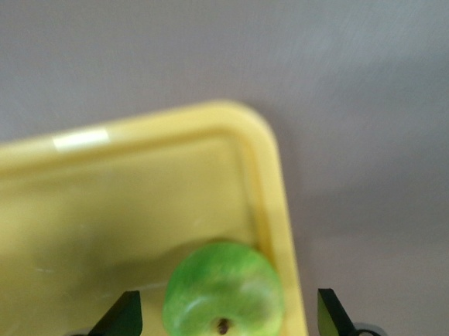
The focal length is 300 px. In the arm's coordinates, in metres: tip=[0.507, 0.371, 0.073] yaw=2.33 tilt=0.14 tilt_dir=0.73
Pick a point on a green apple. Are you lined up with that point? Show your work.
Green apple: pixel (222, 313)
Going straight down, the gripper lands at: (232, 273)
Error right in the picture ≈ -0.006 m
Error up in the picture ≈ -0.021 m
Picture right, in the arm's axes = (cos(yaw), sin(yaw)) = (cos(2.33), sin(2.33)) = (-0.688, 0.725)
Picture up, in the arm's axes = (-sin(yaw), cos(yaw)) = (-0.725, -0.688)
Move = error right · picture right + error up · picture up = -0.006 · (-0.688, 0.725) + (-0.021) · (-0.725, -0.688) = (0.019, 0.010) m
Target = tip + move = (0.507, 0.371) + (0.019, 0.010) = (0.526, 0.381) m
Distance to move = √(0.019² + 0.010²) = 0.021 m
Lined up (within 0.02 m)? 0.021 ≥ 0.02, so no
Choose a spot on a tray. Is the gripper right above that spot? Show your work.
Tray: pixel (107, 204)
Going straight down, the gripper lands at: (232, 273)
Error right in the picture ≈ -0.095 m
Error up in the picture ≈ 0.031 m
Picture right, in the arm's axes = (cos(yaw), sin(yaw)) = (cos(2.33), sin(2.33)) = (-0.688, 0.725)
Picture up, in the arm's axes = (-sin(yaw), cos(yaw)) = (-0.725, -0.688)
Move = error right · picture right + error up · picture up = -0.095 · (-0.688, 0.725) + 0.031 · (-0.725, -0.688) = (0.043, -0.090) m
Target = tip + move = (0.507, 0.371) + (0.043, -0.090) = (0.550, 0.281) m
Distance to move = √(0.043² + (-0.090)²) = 0.100 m
Lined up (within 0.02 m)? 0.100 ≥ 0.02, so no
